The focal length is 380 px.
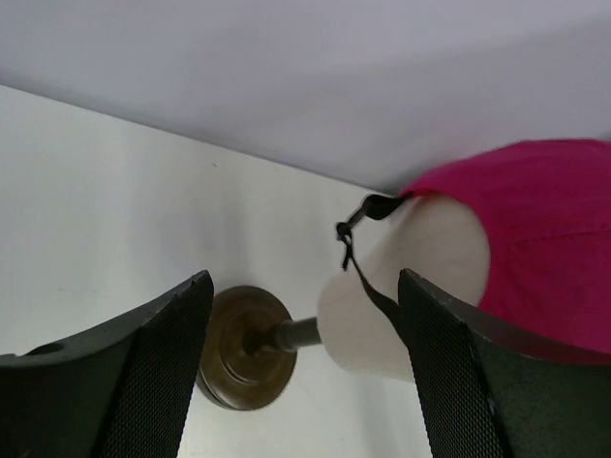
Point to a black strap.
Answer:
(378, 298)

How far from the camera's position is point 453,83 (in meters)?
0.527

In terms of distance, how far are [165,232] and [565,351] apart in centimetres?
46.4

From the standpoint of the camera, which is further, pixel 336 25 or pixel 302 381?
pixel 302 381

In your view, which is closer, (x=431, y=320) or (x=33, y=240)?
(x=431, y=320)

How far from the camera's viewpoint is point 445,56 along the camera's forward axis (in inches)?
18.60

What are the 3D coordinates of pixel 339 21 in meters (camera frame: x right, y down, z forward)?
(0.036, -0.220, 0.401)

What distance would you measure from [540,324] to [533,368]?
121mm

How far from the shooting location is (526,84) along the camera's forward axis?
0.551m

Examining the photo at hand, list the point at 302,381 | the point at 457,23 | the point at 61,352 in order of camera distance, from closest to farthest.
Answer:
the point at 61,352, the point at 457,23, the point at 302,381

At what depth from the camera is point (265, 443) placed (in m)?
0.470

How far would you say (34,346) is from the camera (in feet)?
1.159

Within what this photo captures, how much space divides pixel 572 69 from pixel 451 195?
0.503m

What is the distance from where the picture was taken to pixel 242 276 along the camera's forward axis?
527 millimetres

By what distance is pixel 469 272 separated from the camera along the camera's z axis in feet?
0.579

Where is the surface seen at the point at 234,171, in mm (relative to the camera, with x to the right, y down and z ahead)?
(-108, -87, 577)

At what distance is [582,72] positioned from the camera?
1.780 ft

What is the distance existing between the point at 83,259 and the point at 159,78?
22.1cm
